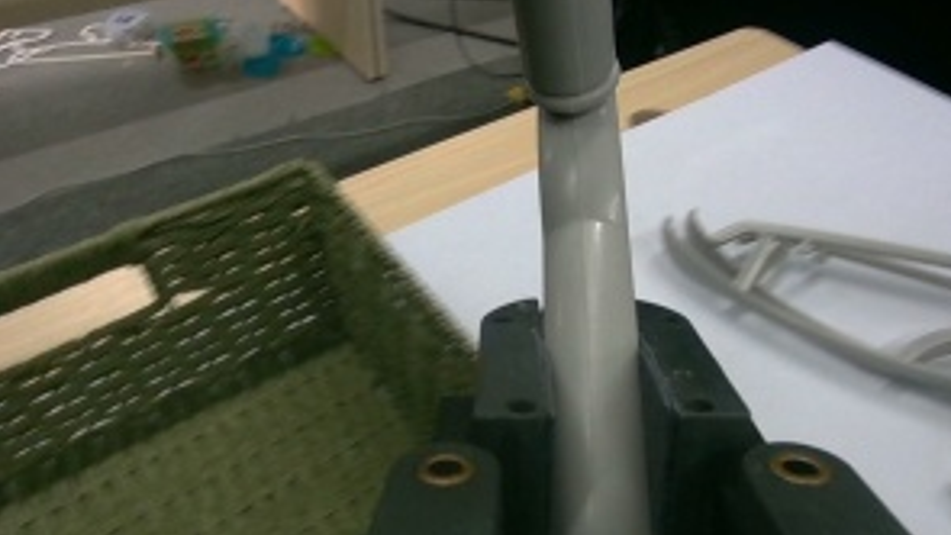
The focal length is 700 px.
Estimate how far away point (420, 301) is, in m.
0.30
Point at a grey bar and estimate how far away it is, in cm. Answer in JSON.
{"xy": [588, 407], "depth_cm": 9.3}
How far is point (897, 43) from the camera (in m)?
1.12
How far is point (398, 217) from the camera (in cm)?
55.5
